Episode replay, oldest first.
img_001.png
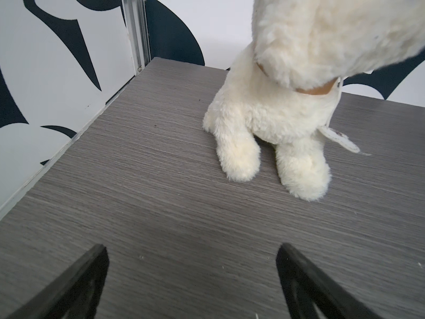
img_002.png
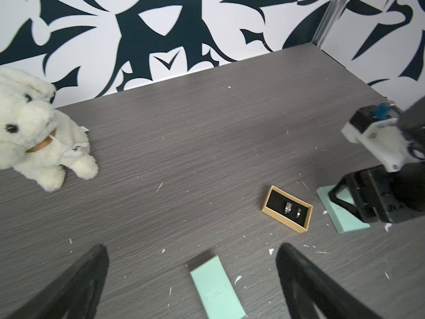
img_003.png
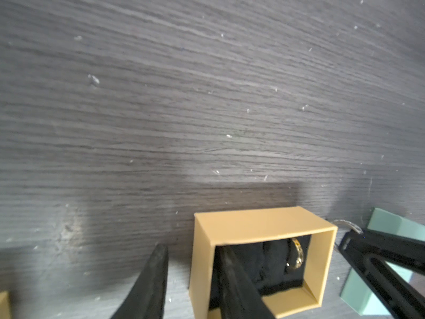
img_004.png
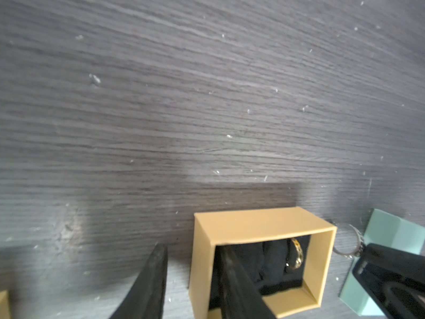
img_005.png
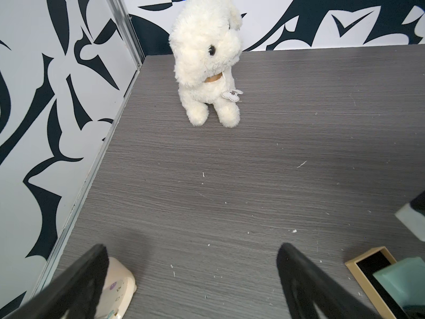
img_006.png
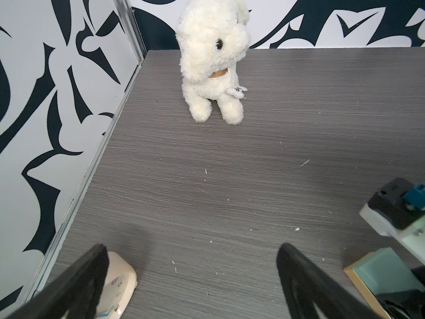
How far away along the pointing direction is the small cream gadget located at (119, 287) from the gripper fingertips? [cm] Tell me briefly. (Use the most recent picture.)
Something like 7.8 centimetres.
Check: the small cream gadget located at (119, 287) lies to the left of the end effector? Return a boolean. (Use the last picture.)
true
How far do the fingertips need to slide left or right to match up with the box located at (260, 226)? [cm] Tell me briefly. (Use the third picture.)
3.6 centimetres to the right.
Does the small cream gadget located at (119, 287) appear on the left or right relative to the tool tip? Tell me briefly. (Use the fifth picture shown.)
Left, no doubt.
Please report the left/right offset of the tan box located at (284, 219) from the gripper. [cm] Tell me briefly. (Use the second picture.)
I'd say 17.5 centimetres to the right.
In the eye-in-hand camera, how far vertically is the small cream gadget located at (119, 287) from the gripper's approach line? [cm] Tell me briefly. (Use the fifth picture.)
17.9 centimetres down in the tool frame.
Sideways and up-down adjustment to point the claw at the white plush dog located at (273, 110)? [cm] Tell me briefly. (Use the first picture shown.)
Go 7.6 centimetres to the right and 4.8 centimetres up.
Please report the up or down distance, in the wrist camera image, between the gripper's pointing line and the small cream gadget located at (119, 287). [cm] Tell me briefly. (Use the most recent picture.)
I'd say 17.6 centimetres down.
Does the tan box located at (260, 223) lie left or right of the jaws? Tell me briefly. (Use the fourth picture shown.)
right
